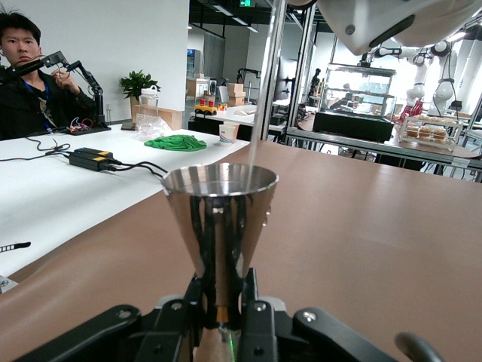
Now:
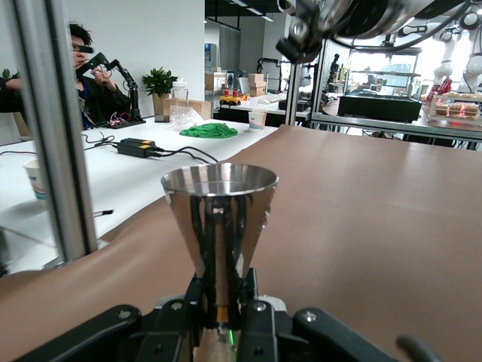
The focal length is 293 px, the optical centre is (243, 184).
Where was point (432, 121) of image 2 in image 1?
[403, 142]
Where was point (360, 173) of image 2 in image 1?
[325, 198]
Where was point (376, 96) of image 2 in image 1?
[351, 114]
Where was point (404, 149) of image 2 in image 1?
[374, 172]
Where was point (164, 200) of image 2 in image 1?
[105, 225]
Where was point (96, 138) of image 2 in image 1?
[48, 145]
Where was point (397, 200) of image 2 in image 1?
[359, 231]
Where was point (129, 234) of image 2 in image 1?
[49, 270]
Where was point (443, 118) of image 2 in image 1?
[414, 140]
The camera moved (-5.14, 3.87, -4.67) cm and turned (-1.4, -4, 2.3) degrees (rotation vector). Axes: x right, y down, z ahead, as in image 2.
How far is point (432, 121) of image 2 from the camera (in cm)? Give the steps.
In image 1: (403, 142)
Lens distortion: small
Without the rotation = (403, 142) rotated by (1.4, 4, -2.3) degrees = (429, 126)
Shift in y = 126 - 121 = 5 px, too small to triangulate
Depth by eye ~ 189.4 cm
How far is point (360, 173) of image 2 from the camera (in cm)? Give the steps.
In image 1: (325, 198)
Lens distortion: small
Without the rotation = (325, 198) rotated by (1.4, 4, -2.3) degrees = (348, 187)
Shift in y = 187 - 173 = 14 px
Pixels from centre = 187 - 184 = 3 px
Depth = (focal length * move down - pixels from centre * move ahead) / shift = (293 * 3.87 - 3 * (-4.67)) / 14 = (1133.91 - (-14.01)) / 14 = 1147.92 / 14 = 82.0 cm
